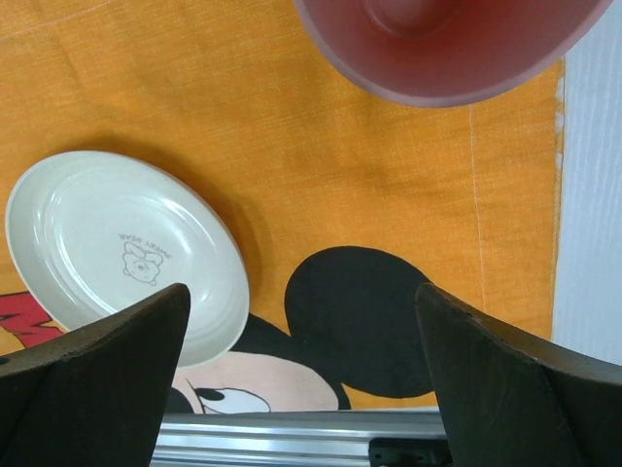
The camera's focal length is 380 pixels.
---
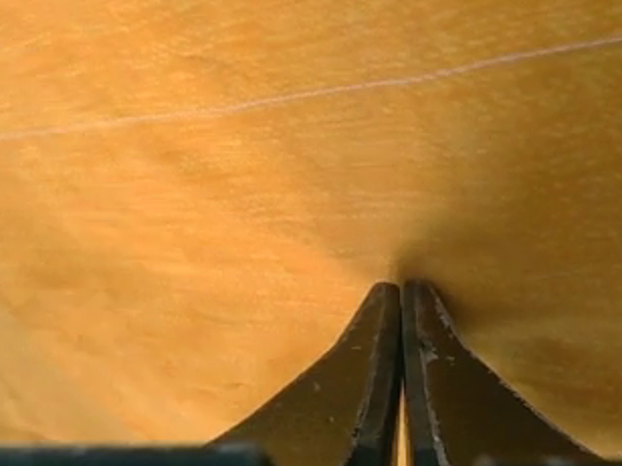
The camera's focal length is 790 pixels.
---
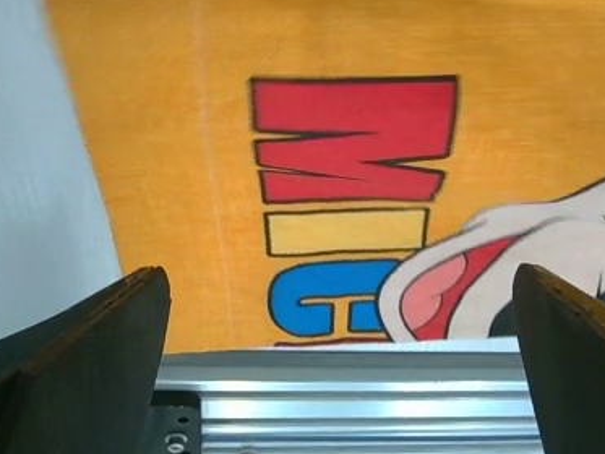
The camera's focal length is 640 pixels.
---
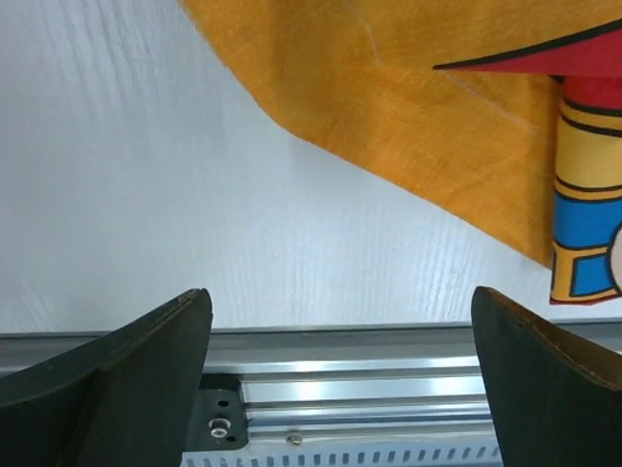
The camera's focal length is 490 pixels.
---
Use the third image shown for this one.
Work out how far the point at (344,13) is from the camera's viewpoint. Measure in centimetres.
21.3 cm
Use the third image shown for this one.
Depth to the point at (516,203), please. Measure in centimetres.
27.9 cm
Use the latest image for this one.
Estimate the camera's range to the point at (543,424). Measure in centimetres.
9.2 cm
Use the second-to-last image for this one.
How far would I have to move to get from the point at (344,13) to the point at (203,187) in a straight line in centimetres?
9.5 cm
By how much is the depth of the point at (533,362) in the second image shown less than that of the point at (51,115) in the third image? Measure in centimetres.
10.7 cm
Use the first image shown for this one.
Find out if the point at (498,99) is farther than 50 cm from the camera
No
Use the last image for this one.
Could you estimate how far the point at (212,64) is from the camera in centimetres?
16.7 cm
